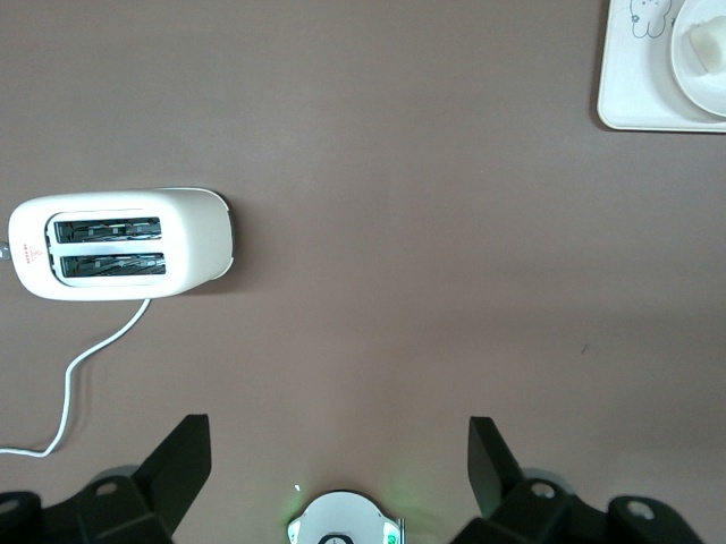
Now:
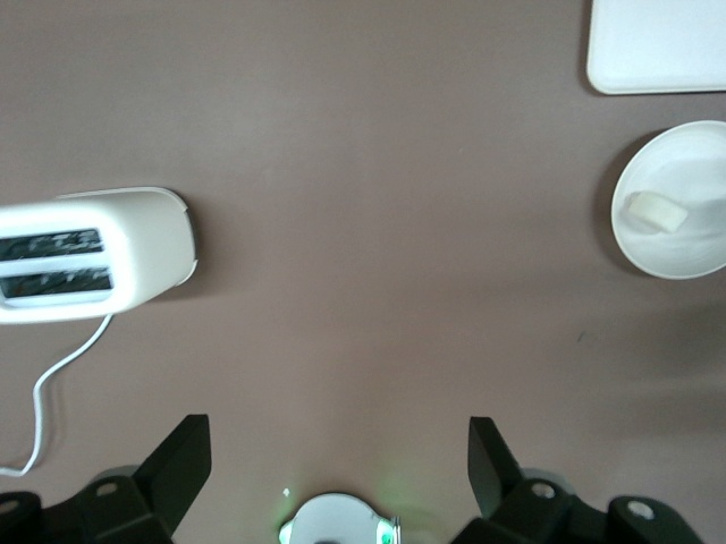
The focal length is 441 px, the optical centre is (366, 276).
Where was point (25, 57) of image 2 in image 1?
[98, 67]
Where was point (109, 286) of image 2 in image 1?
[160, 271]
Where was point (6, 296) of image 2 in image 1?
[64, 275]
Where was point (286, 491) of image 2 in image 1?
[296, 487]
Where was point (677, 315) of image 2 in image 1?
[674, 334]
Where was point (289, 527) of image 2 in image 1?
[298, 523]
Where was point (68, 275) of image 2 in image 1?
[120, 261]
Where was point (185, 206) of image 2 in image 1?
[227, 207]
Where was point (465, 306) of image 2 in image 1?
[479, 315]
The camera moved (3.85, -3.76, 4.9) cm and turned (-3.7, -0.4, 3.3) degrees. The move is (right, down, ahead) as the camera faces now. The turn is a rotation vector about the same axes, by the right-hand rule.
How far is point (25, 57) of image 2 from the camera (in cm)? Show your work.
Same point in image 1: (98, 67)
Lens distortion: small
With the camera's turn undone = (98, 67) rotated by (3.7, 0.4, -3.3) degrees = (81, 48)
Parallax in x = 81 - 25 = 56 px
Pixels from centre = 81 - 366 = -285 px
Depth = (focal length · move right - pixels from centre · move ahead) / parallax = (441 · 3.85 - (-285) · 4.9) / 56 = (1697.85 - (-1396.5)) / 56 = 3094.35 / 56 = 55.3 cm
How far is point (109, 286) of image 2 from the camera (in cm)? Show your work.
Same point in image 1: (160, 271)
Lens distortion: small
With the camera's turn undone = (160, 271) rotated by (3.7, 0.4, -3.3) degrees = (163, 254)
Parallax in x = 163 - 109 = 54 px
Pixels from centre = 163 - 366 = -203 px
Depth = (focal length · move right - pixels from centre · move ahead) / parallax = (441 · 3.85 - (-203) · 4.9) / 54 = (1697.85 - (-994.7)) / 54 = 2692.55 / 54 = 49.9 cm
